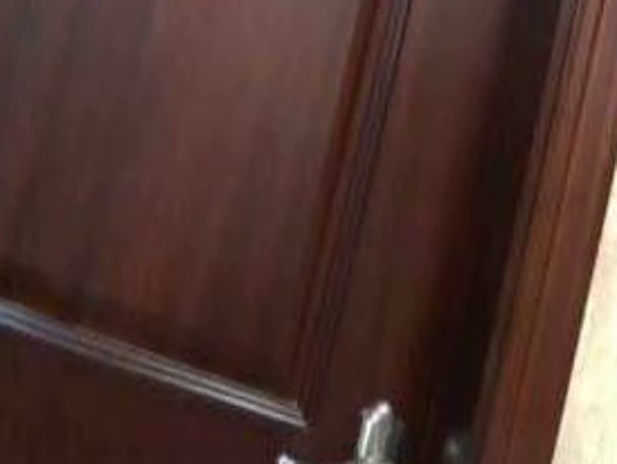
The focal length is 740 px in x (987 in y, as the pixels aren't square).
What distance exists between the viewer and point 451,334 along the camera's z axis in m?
0.710

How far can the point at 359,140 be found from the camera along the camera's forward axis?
0.714m

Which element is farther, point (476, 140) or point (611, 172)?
point (476, 140)

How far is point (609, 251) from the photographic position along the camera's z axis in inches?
26.20

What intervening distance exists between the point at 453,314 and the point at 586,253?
13.7 cm

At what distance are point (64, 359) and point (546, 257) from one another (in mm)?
426

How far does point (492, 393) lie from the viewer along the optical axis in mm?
635

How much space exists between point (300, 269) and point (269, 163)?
0.080 meters

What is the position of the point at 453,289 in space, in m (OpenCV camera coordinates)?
(0.143, 0.043, 0.720)

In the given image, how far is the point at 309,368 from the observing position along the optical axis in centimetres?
70.3

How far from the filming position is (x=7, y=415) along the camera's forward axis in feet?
2.131

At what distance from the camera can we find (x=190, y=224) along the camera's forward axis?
2.247ft

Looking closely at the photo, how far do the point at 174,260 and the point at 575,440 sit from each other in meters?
0.385

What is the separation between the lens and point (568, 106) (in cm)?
64.9

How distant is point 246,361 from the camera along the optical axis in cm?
69.3

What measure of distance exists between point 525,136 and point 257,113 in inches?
9.85

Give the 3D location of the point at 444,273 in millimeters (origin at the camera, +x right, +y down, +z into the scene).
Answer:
(136, 31, 725)

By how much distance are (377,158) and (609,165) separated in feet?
0.701

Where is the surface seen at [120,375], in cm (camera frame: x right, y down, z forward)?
(-16.5, 9.6, 66.7)
